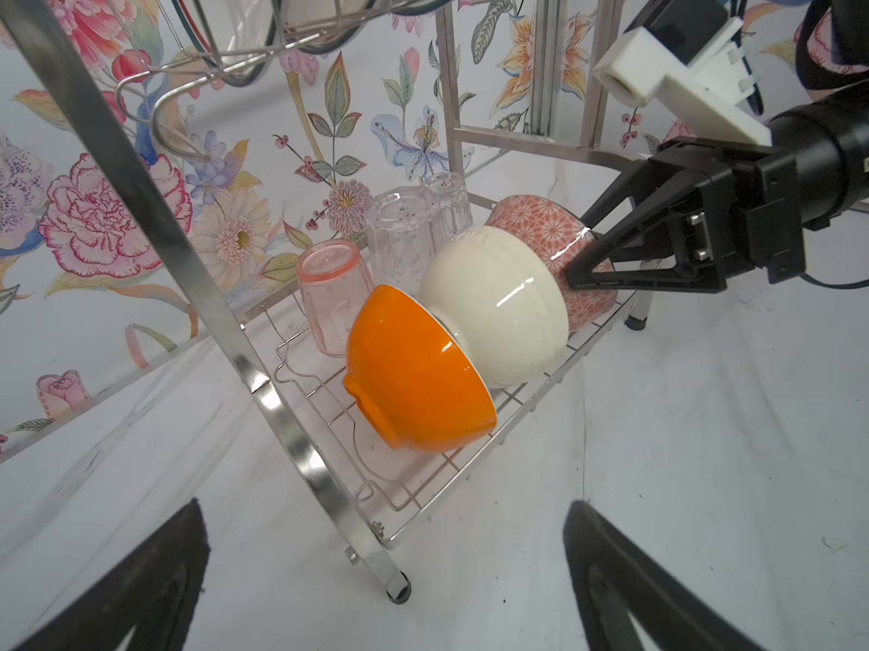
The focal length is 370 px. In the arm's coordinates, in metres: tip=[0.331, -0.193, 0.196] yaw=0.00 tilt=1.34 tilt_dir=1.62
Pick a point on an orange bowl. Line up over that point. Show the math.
Orange bowl: at (414, 385)
Where the gripper would land: below the picture
Offset right in the picture ≈ 0.006 m
Offset up in the picture ≈ 0.095 m
Picture right, in the arm's axes = (cos(yaw), sin(yaw)) = (cos(0.00), sin(0.00)) = (1.000, 0.000)
Picture up, in the arm's axes = (-sin(yaw), cos(yaw)) = (0.000, 1.000)
Move = offset right * picture right + offset up * picture up = 0.006 * (1.000, 0.000) + 0.095 * (0.000, 1.000) = (0.006, 0.095) m
Goal = tip + move = (0.331, -0.193) + (0.006, 0.095) = (0.337, -0.098) m
Length of the move = sqrt(0.006^2 + 0.095^2) = 0.095 m
Already lined up (within 0.02 m)? 0.095 >= 0.02, so no
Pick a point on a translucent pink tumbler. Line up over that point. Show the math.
Translucent pink tumbler: at (334, 279)
Where the gripper would land: below the picture
Offset right in the picture ≈ -0.052 m
Offset up in the picture ≈ 0.209 m
Picture right, in the arm's axes = (cos(yaw), sin(yaw)) = (cos(0.00), sin(0.00)) = (1.000, 0.000)
Picture up, in the arm's axes = (-sin(yaw), cos(yaw)) = (0.000, 1.000)
Move = offset right * picture right + offset up * picture up = -0.052 * (1.000, 0.000) + 0.209 * (0.000, 1.000) = (-0.052, 0.209) m
Goal = tip + move = (0.331, -0.193) + (-0.052, 0.209) = (0.279, 0.016) m
Length of the move = sqrt((-0.052)^2 + 0.209^2) = 0.215 m
Already lined up (within 0.02 m)? 0.215 >= 0.02, so no
